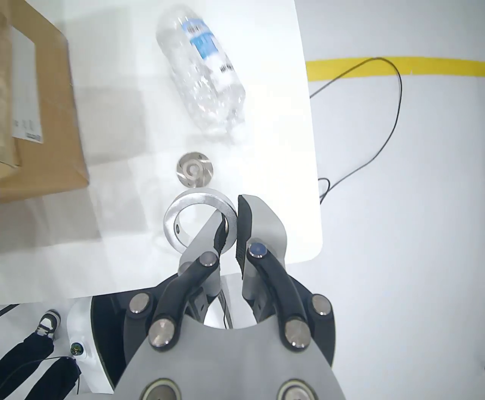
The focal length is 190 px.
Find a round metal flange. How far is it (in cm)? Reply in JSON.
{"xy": [194, 167], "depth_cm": 29.0}
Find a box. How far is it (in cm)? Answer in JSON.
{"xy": [43, 160], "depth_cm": 21.1}
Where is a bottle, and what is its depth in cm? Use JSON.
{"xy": [211, 91], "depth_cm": 24.7}
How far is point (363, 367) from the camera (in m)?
1.089
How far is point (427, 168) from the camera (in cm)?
96.4
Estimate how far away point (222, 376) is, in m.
0.050
